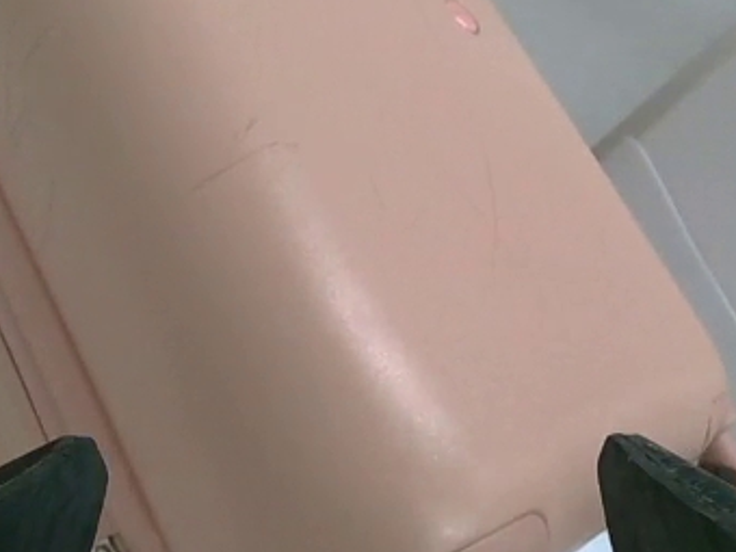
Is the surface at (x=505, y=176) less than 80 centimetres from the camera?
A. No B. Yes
B. Yes
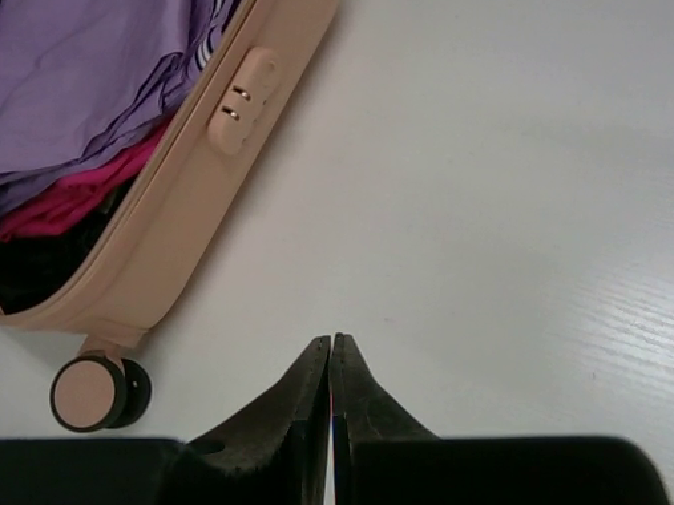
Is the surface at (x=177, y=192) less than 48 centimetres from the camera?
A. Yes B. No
A. Yes
